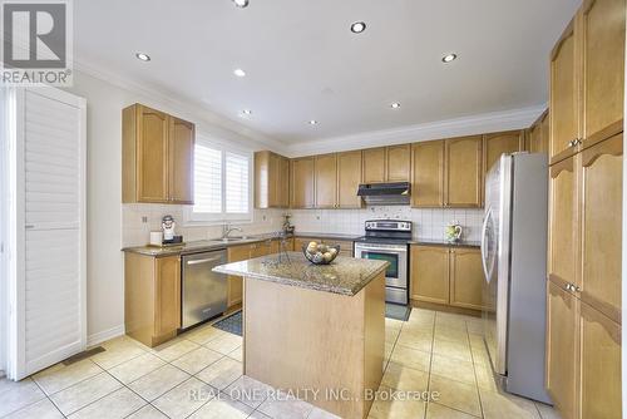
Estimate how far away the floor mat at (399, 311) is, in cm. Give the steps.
Edges: (385, 309), (410, 313)
Actual span ~ 35.0 cm
Apparent span = sqrt((410 - 385)**2 + (313 - 309)**2) = 25 px
Focal length ~ 240 px
Distance = focal length * actual span / apparent span = 240 * 35.0 / 25 = 336.0 cm
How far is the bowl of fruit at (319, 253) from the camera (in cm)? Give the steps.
Edges: (302, 247), (339, 253)
Actual span ~ 28.9 cm
Apparent span = sqrt((339 - 302)**2 + (253 - 247)**2) = 37 px
Distance = focal length * actual span / apparent span = 240 * 28.9 / 37 = 187.5 cm
